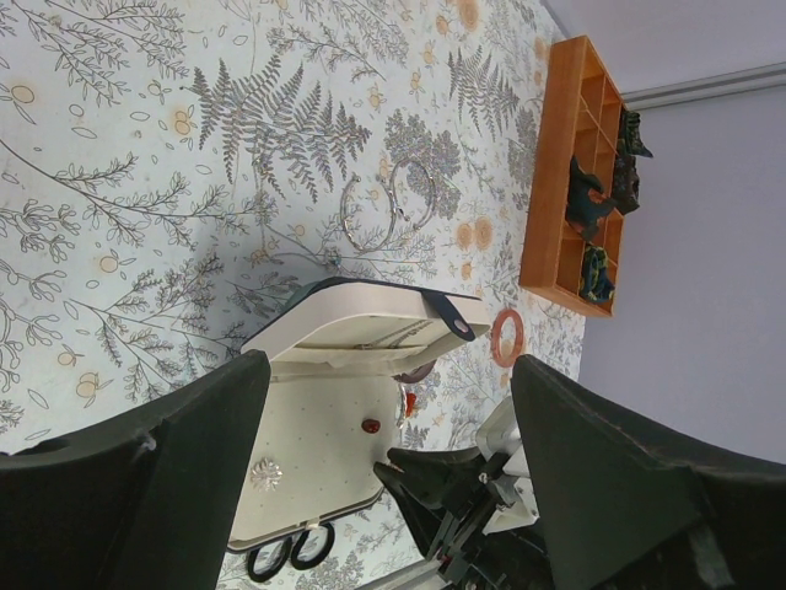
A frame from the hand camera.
the red bead at column 372, row 427 horizontal side vs hand:
left
the case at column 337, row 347 lateral offset from the jaws (millimetres; count left as positive):
+36
axial distance tip to the case (millimetres):
105
jaw tips to the red bead at column 372, row 427 forward along the approach axis (millimetres):
85
